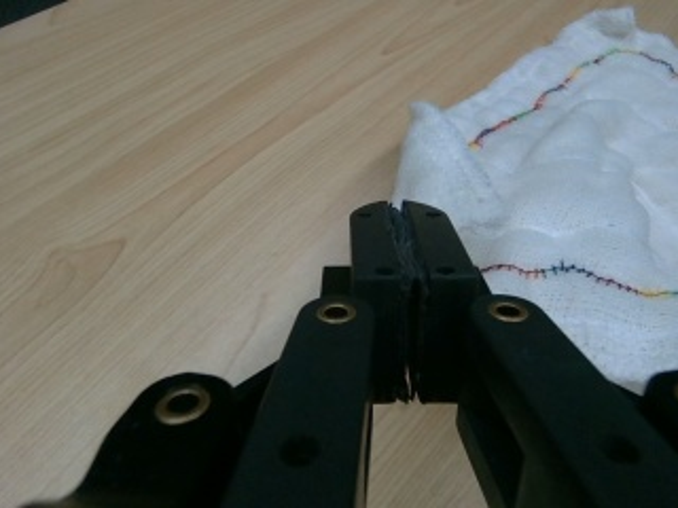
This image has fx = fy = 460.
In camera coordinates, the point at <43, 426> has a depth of 15.0 centimeters.
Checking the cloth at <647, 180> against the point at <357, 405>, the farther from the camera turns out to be the cloth at <647, 180>.
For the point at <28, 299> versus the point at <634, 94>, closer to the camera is the point at <28, 299>.
